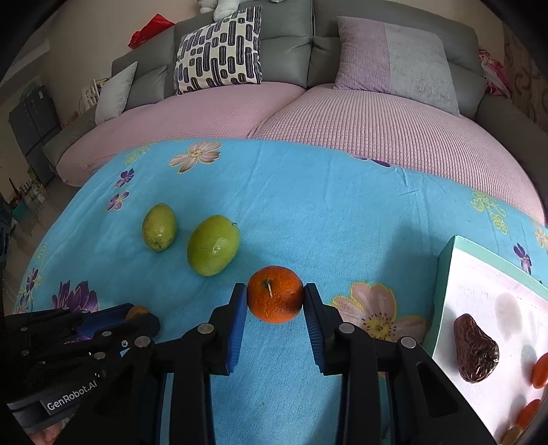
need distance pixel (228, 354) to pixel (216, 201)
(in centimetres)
17.7 centimetres
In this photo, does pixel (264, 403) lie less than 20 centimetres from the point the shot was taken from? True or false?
true
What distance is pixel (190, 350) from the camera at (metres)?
0.062 metres
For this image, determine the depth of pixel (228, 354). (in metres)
0.066 metres
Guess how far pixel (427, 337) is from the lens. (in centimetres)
10.2 centimetres
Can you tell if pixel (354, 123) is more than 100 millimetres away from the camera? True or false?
true
